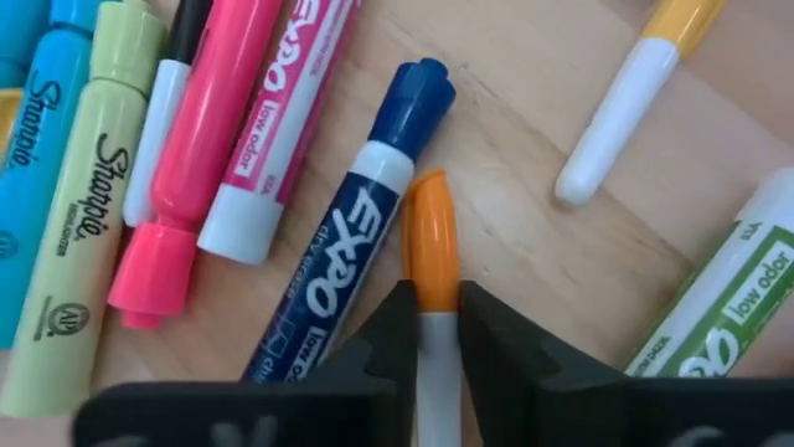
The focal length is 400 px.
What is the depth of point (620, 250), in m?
0.112
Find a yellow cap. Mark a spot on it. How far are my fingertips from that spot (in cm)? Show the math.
Where the fingertips would meet: pixel (437, 293), depth: about 10.9 cm
Yellow cap: pixel (431, 266), depth: about 10.4 cm
Forward = object depth - fingertip depth = 10.4 - 10.9 = -0.5 cm
Right of the fingertips: about -0.2 cm
Down from the fingertips: about -0.8 cm
Total distance = sqrt(forward^2 + right^2 + down^2) = sqrt((-0.5)^2 + (-0.2)^2 + (-0.8)^2) = 1.0 cm
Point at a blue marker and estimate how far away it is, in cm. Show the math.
Location: (315, 304)
Opposite edges: (326, 213), (380, 241)
Apparent span = sqrt((380 - 326)^2 + (241 - 213)^2) = 61 px
True span: about 1.6 cm
Distance from the camera = focal length * true span / apparent span = 400 * 1.6 / 61 = 10.5 cm
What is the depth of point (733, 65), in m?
0.117
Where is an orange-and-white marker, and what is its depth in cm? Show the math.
Location: (676, 29)
Opposite edges: (614, 80), (649, 105)
Apparent span = sqrt((649 - 614)^2 + (105 - 80)^2) = 43 px
True span: about 1.2 cm
Distance from the camera = focal length * true span / apparent span = 400 * 1.2 / 43 = 11.2 cm
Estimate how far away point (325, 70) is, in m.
0.115
